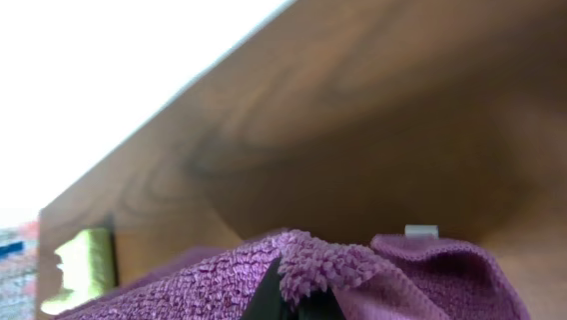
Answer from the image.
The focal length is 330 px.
Looking through the camera, the surface at column 109, row 221 is about 0.533 meters away.
Looking through the camera, the surface at column 26, row 250 is about 0.990 meters away.
Looking through the camera, the surface at column 327, row 144 is about 0.254 meters away.
Looking through the camera, the surface at column 120, row 231 is about 0.498 meters away.
Looking through the camera, the surface at column 318, row 168 is about 0.258 meters away.
Looking through the camera, the surface at column 109, row 271 is about 0.483 meters away.
Measured from the camera, the surface at column 146, row 133 is 0.473 meters away.
